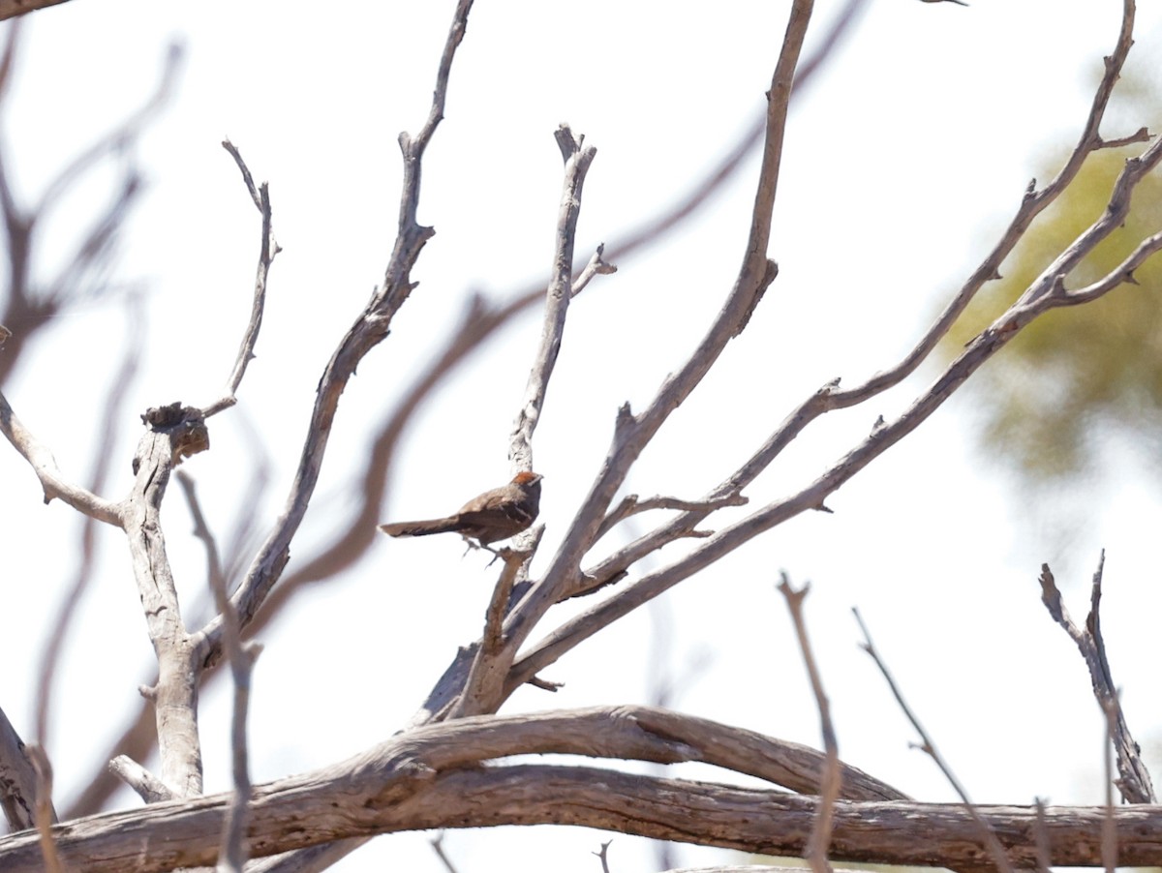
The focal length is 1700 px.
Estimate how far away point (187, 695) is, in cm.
181.7
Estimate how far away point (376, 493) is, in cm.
256.0
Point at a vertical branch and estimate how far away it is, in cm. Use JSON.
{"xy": [163, 592], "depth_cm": 190.7}
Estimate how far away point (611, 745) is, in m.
1.495
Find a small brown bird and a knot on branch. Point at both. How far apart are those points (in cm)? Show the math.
Small brown bird: at (484, 513), depth ≈ 176.0 cm
Knot on branch: at (179, 428), depth ≈ 201.8 cm
Gap across the image ≈ 38.8 cm
Depth gap = 201.8 − 176.0 = 25.8 cm
Total distance = √(gap across the image² + depth gap²) = √(38.8² + 25.8²) = 46.6 cm
